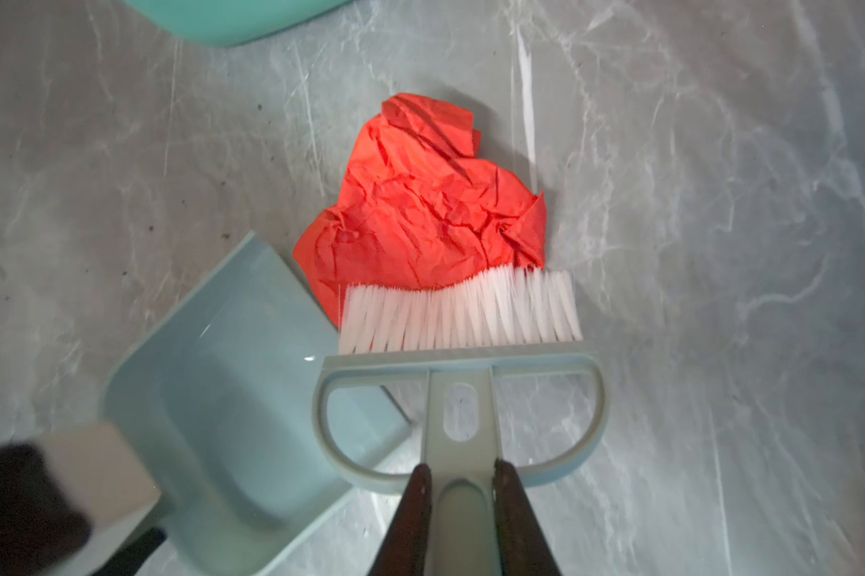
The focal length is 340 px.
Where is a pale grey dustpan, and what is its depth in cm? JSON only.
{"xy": [211, 388], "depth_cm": 18.8}
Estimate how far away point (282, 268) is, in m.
0.19
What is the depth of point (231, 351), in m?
0.19
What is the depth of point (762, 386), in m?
0.14
